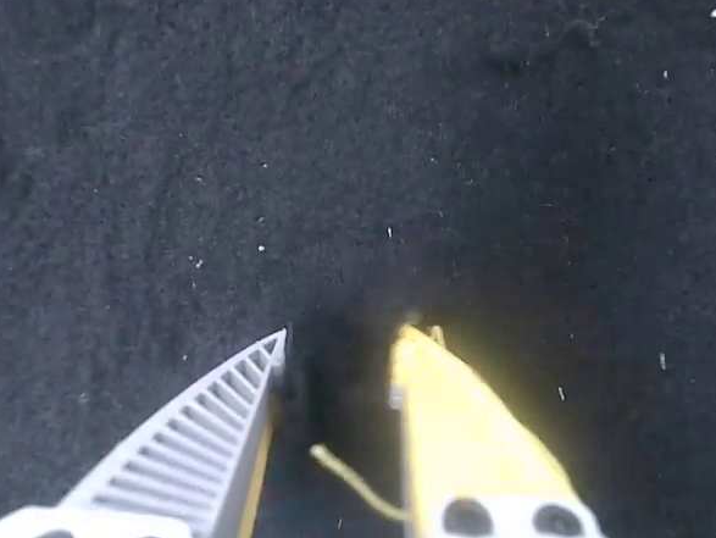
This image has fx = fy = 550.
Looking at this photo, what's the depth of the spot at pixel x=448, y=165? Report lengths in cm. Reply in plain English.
Maybe 14.3 centimeters.
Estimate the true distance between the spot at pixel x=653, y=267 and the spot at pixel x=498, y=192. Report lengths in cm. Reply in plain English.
Somewhere around 4.5 centimeters.
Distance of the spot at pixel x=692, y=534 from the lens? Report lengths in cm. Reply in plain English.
Somewhere near 14.2 centimeters.
